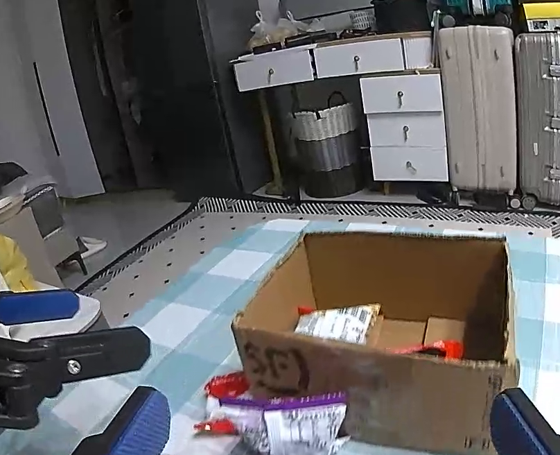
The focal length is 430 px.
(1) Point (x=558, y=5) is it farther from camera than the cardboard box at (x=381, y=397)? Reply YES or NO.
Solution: YES
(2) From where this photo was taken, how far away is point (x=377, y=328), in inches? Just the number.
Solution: 15.7
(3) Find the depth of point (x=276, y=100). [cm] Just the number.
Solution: 242.6
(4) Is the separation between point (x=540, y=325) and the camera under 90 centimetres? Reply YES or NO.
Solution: YES
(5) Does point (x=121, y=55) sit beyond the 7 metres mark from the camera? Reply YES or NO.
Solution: NO
